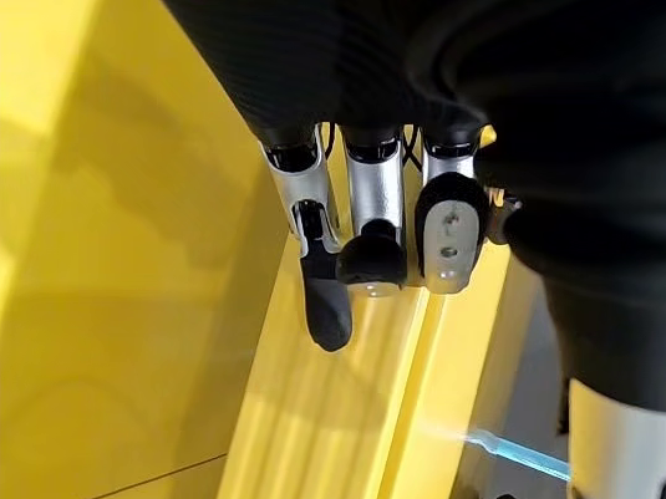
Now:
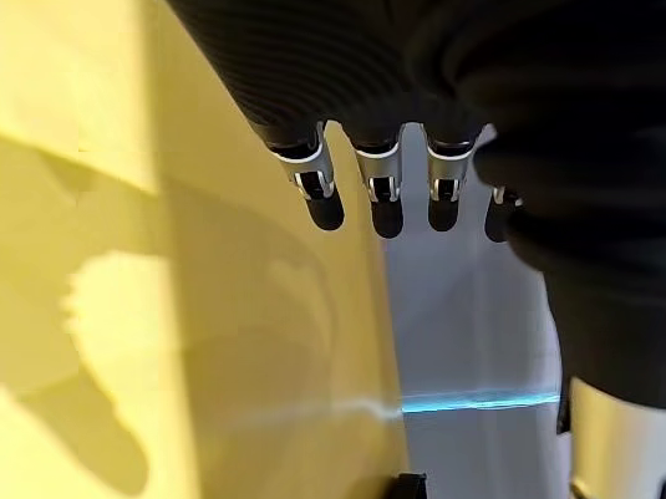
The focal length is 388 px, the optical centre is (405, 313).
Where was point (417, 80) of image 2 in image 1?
on the gripper
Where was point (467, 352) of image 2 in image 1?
[543, 400]
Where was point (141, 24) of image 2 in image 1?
hidden
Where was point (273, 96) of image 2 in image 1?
on the gripper
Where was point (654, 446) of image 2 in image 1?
on the gripper
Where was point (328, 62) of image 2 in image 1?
on the gripper
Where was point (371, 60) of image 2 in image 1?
on the gripper
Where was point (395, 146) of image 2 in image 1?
on the gripper
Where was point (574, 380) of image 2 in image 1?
on the gripper
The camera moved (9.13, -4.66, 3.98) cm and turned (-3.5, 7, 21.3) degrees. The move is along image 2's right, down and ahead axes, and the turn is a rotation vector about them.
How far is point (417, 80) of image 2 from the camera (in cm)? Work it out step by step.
Same point in image 1: it moves with the camera, so can't triangulate
Estimated depth ≈ 6.5 cm
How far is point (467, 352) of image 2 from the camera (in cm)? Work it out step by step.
Same point in image 1: (543, 400)
Lens distortion: small
Corrected for the turn = (543, 400) rotated by (3.5, -7, -21.3) degrees = (508, 328)
Shift in x = 508 − 467 = 41 px
Pixels from centre = 508 − 405 = 103 px
Depth = (focal length × move right − pixels from centre × move ahead) / shift = (388 × 9.13 − 103 × 3.98) / 41 = (3542.44 − 409.94) / 41 = 3132.5 / 41 = 76.4 cm
